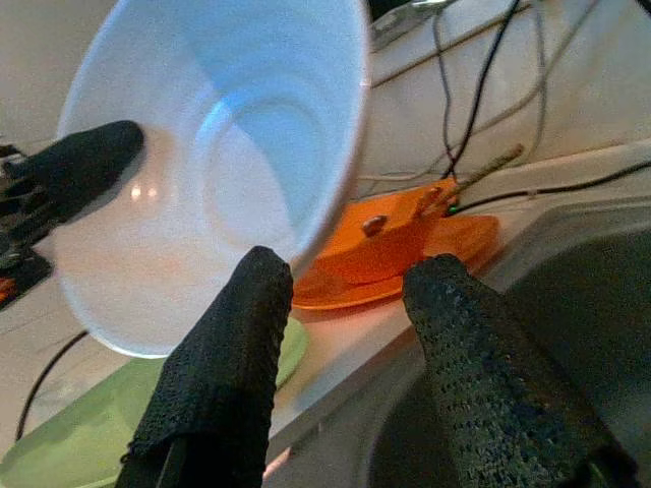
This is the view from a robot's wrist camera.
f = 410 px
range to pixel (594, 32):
37.9 cm.
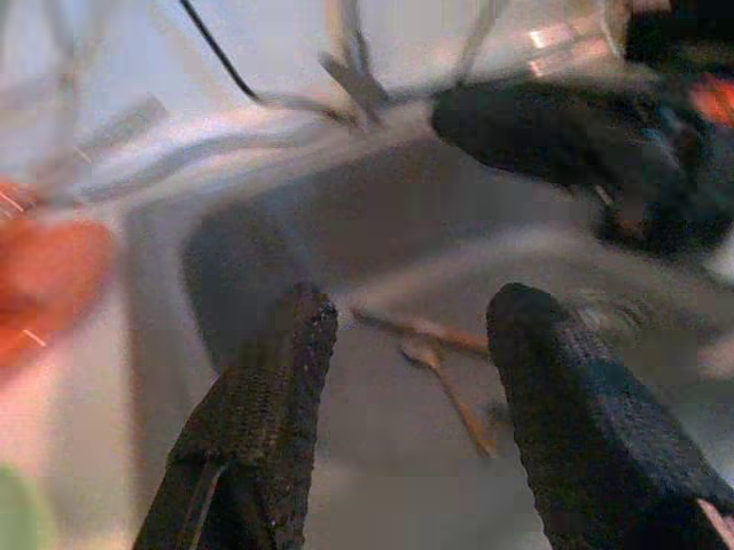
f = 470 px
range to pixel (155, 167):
46.3 cm.
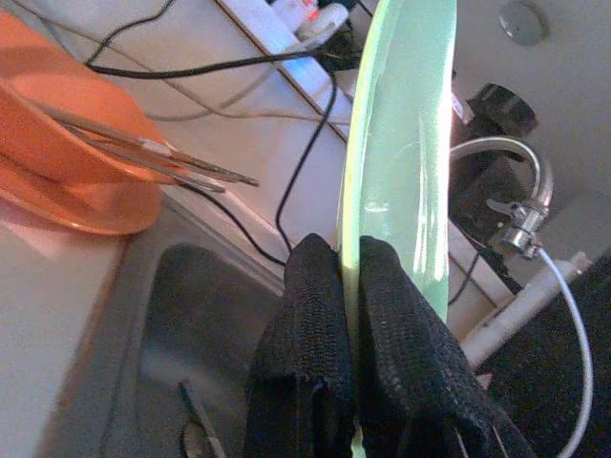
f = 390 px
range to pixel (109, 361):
20.5 cm.
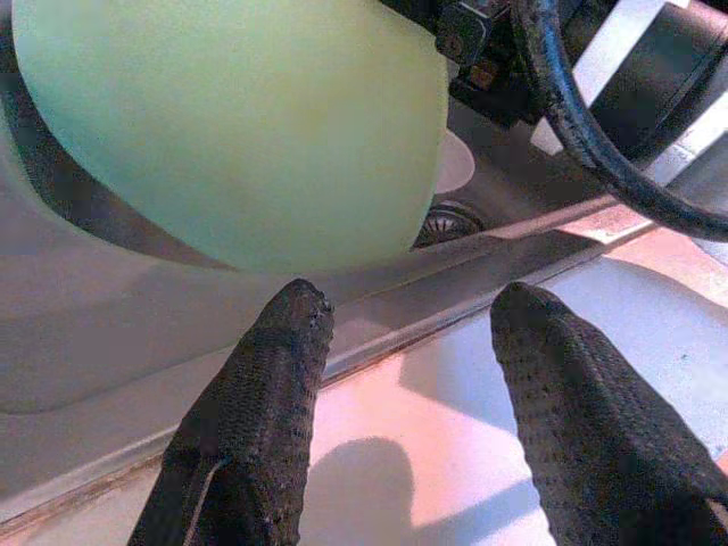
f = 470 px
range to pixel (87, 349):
12.1 cm.
